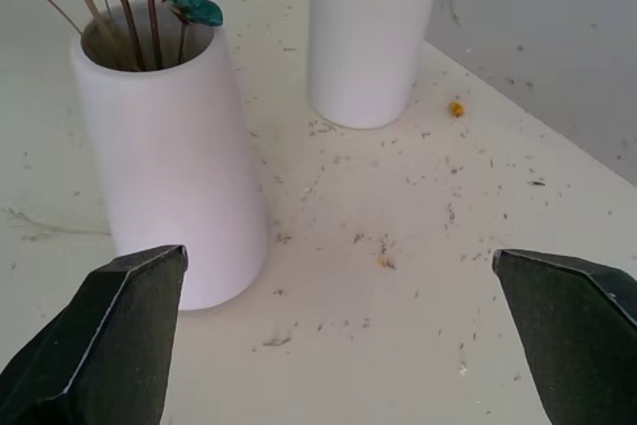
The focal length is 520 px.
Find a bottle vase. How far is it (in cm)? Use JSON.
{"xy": [365, 19], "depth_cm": 31.4}
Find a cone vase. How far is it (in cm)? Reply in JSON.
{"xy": [172, 168], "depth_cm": 21.2}
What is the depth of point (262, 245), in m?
0.29
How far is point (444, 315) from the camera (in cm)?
29.2
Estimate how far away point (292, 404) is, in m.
0.26
